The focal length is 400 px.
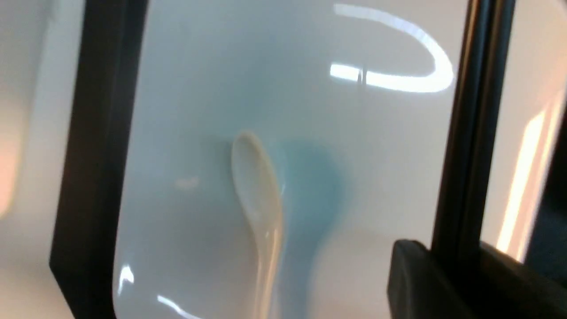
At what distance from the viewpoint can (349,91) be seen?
0.237 meters

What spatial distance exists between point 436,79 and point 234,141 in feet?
0.408

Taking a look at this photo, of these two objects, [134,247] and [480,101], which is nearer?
[480,101]

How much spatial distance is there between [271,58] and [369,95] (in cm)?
6.2

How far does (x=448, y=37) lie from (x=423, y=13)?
0.063 ft

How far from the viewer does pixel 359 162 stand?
0.242m

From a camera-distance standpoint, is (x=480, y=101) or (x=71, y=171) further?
(x=71, y=171)

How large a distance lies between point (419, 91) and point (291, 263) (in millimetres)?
129

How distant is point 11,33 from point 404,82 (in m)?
0.251

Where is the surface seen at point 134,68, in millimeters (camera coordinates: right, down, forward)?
(-96, -60, 247)

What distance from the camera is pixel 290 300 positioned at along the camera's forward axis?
0.255 meters

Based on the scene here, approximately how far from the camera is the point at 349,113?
0.239 metres

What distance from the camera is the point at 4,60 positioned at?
0.864 ft

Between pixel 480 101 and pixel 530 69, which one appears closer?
pixel 480 101

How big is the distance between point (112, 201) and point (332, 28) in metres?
0.174

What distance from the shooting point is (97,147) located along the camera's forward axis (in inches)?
10.01

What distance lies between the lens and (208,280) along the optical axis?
0.849 feet

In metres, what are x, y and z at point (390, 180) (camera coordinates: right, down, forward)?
(0.059, 0.008, 0.241)

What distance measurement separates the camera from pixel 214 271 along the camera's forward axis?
25.8 cm

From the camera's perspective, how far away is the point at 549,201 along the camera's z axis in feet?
0.771

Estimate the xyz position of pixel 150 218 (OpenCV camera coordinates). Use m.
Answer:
(-0.090, 0.033, 0.258)
